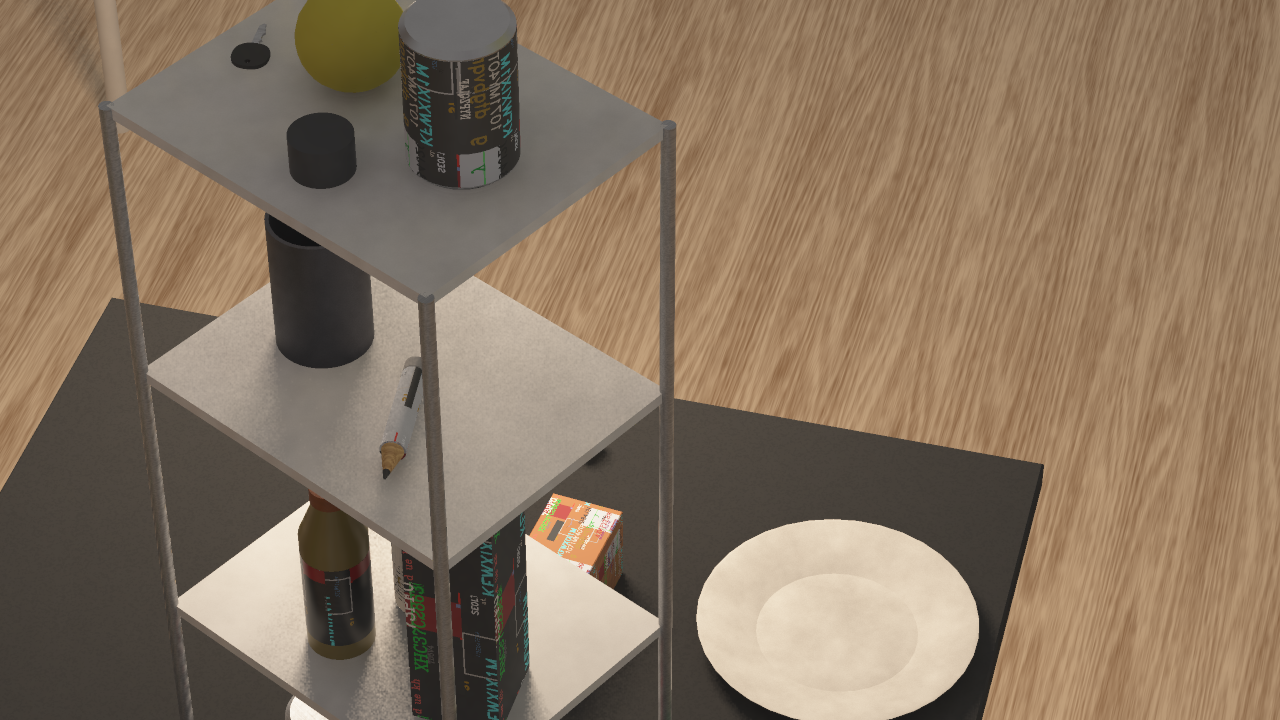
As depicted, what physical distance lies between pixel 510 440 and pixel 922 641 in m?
0.628

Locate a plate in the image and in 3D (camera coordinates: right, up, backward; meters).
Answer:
[837, 621], at (0.166, -0.219, -2.907)

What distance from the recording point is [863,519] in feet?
9.850

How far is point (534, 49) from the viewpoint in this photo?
4.712 m

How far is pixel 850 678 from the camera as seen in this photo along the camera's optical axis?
2859 mm

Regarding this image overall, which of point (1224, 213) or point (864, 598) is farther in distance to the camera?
point (1224, 213)

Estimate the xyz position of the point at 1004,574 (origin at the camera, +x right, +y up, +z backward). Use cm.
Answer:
(31.0, -18.3, -295.3)

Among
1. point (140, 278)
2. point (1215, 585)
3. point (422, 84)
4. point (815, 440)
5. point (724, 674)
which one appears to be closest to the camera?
point (422, 84)

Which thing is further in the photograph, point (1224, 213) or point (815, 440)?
point (1224, 213)

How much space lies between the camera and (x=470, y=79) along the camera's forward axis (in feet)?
7.047

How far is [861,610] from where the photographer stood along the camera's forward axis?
2916 millimetres

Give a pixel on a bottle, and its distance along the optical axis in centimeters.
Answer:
(336,581), 249.3 centimeters

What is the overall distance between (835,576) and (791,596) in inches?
1.76

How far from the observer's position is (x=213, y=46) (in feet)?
7.621

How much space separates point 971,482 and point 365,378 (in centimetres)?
78.3

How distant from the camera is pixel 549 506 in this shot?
291.1 centimetres

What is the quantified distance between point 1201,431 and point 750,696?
4.795 ft

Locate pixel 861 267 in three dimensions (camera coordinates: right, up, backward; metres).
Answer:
(0.279, 0.117, -4.374)

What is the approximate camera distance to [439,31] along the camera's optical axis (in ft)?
7.061
